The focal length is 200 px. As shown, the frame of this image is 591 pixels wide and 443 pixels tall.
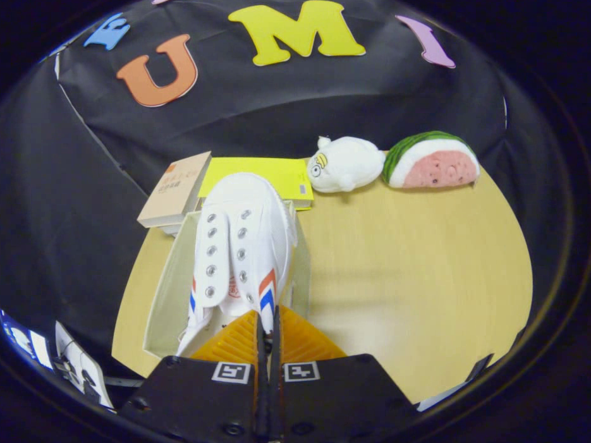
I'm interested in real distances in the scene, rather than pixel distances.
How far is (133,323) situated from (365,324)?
0.527 m

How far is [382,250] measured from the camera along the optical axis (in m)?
0.384

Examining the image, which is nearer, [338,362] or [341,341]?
[338,362]

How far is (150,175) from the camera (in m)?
0.730

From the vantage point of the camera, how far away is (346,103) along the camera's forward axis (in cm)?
54.0

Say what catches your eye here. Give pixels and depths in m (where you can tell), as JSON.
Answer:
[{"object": "open storage box", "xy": [167, 289], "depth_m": 0.233}, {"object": "yellow folder", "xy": [263, 174]}, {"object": "wooden table", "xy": [415, 270], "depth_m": 0.336}, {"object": "watermelon-slice plush", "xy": [431, 160], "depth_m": 0.367}, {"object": "white plush toy", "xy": [342, 163], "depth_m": 0.427}, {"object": "tan book", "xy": [175, 189], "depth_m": 0.449}]

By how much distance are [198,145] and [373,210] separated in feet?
2.103

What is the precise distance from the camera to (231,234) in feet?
0.496

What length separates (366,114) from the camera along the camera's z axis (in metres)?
0.568

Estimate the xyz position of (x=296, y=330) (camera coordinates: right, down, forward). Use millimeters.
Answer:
(2, 74, 105)

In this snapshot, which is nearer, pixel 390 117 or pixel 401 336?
pixel 401 336

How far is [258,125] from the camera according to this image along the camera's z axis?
61.0 cm

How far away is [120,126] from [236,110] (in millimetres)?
506

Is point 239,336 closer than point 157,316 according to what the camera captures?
Yes

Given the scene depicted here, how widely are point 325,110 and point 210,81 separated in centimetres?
38.9

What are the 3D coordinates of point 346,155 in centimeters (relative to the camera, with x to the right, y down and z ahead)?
(11.6, -16.7, 42.5)

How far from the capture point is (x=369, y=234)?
0.415 m

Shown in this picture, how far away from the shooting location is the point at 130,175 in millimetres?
708
